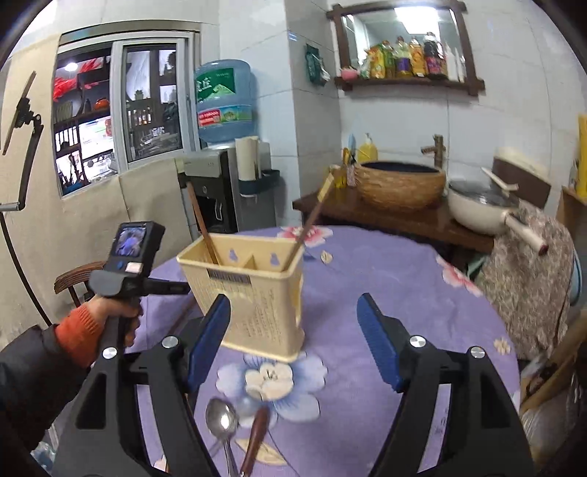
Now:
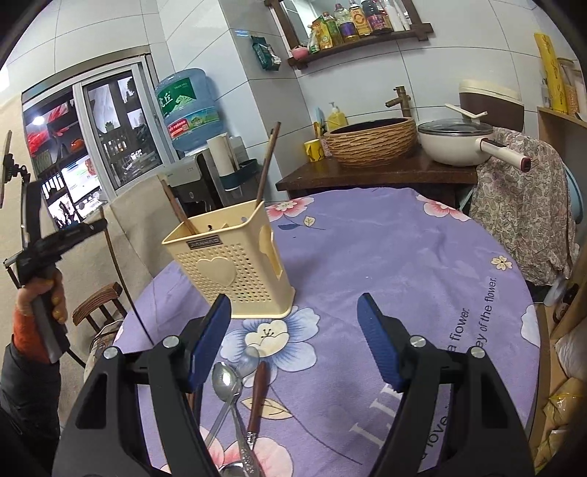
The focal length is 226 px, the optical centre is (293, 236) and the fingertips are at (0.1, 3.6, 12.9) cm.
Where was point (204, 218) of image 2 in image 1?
[227, 242]
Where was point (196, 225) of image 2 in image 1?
[217, 247]
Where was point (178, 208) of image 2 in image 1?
[199, 215]
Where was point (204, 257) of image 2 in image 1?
[224, 289]
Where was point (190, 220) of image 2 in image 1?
[212, 238]
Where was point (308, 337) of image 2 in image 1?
[314, 389]
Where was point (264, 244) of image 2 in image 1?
[294, 292]
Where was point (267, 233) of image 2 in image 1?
[298, 282]
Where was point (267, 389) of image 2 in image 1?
[265, 433]
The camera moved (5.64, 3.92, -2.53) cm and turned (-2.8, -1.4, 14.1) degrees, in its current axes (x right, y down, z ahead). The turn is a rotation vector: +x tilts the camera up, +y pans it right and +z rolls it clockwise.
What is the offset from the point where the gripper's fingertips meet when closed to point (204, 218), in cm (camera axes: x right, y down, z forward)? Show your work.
Same point in image 1: (227, 242)
Lens distortion: too large to triangulate
Depth by eye ≈ 32.2 cm
Right of the camera ≈ -13.4 cm
Down from the camera ≈ -2.7 cm
From the fingertips = (right, down, depth) - fingertips = (-13.4, -2.7, 32.2) - (0.1, 3.6, 12.9) = (-13.5, -6.3, 19.3) cm
Between the fingers? no
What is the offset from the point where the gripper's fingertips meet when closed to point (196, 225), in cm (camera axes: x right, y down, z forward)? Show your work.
Same point in image 1: (217, 247)
Lens distortion: too large to triangulate
Depth by eye ≈ 32.9 cm
Right of the camera ≈ -15.0 cm
Down from the camera ≈ -1.8 cm
From the fingertips = (right, down, depth) - fingertips = (-15.0, -1.8, 32.9) - (0.1, 3.6, 12.9) = (-15.1, -5.4, 20.0) cm
Between the fingers? no
